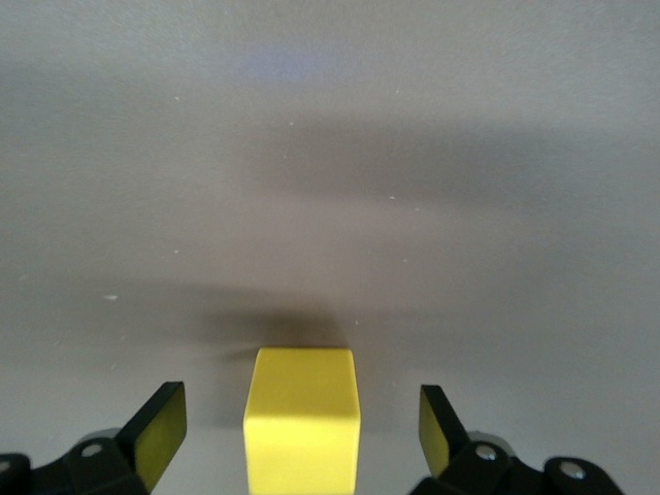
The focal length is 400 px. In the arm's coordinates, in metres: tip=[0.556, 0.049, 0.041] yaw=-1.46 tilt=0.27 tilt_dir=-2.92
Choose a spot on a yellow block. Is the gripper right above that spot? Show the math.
Yellow block: at (302, 422)
Where the gripper would land: (307, 331)
Offset right in the picture ≈ -0.001 m
Offset up in the picture ≈ -0.013 m
Picture right, in the arm's axes = (cos(yaw), sin(yaw)) = (cos(-1.46), sin(-1.46)) = (0.111, -0.994)
Picture up, in the arm's axes = (-sin(yaw), cos(yaw)) = (0.994, 0.111)
Move = offset right * picture right + offset up * picture up = -0.001 * (0.111, -0.994) + (-0.013) * (0.994, 0.111) = (-0.013, 0.000) m
Target = tip + move = (0.556, 0.049) + (-0.013, 0.000) = (0.543, 0.049) m
Length of the move = sqrt((-0.013)^2 + 0.000^2) = 0.013 m
Lined up (within 0.02 m)? 0.013 < 0.02, so yes
